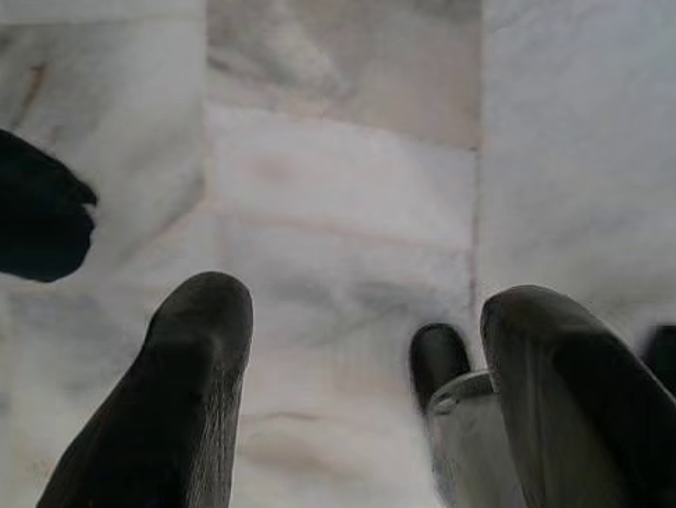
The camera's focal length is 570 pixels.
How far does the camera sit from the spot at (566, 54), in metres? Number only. 0.641
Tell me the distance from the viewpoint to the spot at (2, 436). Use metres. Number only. 0.658
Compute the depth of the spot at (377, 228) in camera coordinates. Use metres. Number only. 0.641
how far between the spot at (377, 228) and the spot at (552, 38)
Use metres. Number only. 0.287
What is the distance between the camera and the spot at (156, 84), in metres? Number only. 0.654
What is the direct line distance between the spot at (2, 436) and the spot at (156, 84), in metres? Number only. 0.457
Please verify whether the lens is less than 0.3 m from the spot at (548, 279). no
